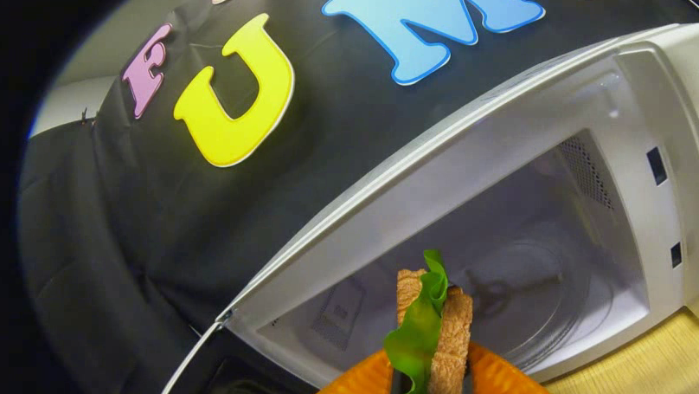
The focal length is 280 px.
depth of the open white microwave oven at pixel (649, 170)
0.075 m.
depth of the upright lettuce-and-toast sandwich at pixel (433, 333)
0.103 m.
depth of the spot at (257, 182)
0.526 m.
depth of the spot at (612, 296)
0.132 m.
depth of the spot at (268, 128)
0.483 m.
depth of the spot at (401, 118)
0.425 m.
